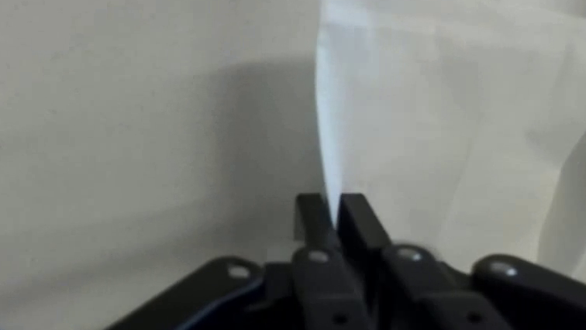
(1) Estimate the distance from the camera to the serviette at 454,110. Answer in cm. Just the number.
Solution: 20
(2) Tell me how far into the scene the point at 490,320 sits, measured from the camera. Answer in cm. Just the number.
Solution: 10
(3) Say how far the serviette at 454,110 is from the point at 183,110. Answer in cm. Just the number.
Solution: 9
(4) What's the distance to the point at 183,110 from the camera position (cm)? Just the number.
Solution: 17
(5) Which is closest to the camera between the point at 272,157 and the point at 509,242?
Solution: point at 272,157
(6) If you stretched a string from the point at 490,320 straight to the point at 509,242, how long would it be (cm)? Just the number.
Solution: 15
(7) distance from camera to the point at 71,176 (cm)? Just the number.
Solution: 16
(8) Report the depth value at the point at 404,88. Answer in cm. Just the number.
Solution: 19
